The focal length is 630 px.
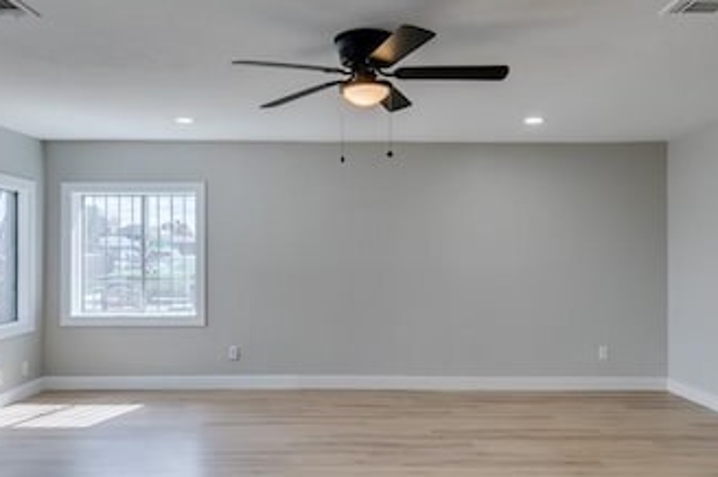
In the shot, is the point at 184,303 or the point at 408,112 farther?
the point at 184,303

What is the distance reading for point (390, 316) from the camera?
641 centimetres

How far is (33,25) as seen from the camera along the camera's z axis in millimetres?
3055

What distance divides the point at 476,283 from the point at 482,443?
2128 mm

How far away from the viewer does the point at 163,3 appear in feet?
9.12

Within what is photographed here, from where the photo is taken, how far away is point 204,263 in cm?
637

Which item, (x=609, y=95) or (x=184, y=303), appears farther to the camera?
(x=184, y=303)

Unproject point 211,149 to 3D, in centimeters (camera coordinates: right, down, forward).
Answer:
(-150, -90, 642)

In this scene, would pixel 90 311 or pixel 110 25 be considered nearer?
pixel 110 25

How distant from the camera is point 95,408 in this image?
18.1 ft

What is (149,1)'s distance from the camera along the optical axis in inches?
108

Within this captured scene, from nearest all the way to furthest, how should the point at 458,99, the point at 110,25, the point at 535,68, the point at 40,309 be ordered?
the point at 110,25 → the point at 535,68 → the point at 458,99 → the point at 40,309

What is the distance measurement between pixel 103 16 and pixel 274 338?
4.00 m

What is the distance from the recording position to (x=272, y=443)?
452 centimetres

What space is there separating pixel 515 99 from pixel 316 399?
127 inches

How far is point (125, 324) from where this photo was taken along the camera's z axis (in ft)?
20.7

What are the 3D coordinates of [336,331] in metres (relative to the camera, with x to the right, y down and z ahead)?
(-0.24, 0.95, 6.40)

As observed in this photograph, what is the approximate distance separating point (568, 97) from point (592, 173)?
2108mm

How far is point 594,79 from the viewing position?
4.10 metres

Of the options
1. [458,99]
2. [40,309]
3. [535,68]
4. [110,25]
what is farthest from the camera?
[40,309]

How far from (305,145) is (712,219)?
386 centimetres

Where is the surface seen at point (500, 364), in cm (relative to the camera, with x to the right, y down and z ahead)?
(143, 128, 638)

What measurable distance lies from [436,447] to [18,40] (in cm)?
362
